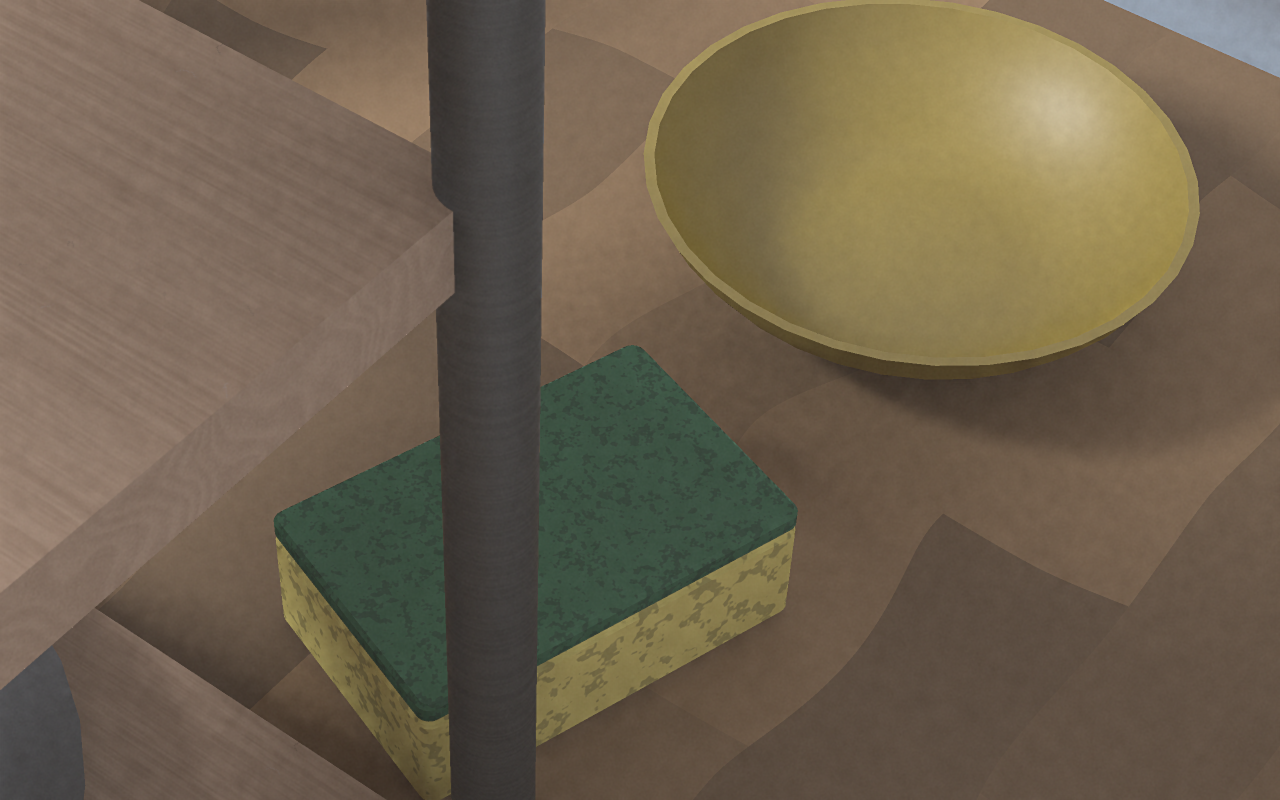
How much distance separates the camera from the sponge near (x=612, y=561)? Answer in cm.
Somewhere near 56.9 cm.

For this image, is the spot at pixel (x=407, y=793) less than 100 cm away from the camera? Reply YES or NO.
YES

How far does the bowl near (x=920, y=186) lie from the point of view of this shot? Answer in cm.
Approximately 71.8 cm.

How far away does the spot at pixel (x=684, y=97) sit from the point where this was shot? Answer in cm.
69.7 cm or so.

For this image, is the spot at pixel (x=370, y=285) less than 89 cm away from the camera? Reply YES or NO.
YES

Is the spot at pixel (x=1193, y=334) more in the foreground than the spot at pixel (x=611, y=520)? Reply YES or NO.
NO

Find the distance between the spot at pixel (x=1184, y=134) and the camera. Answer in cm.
I'd say 74.6 cm.

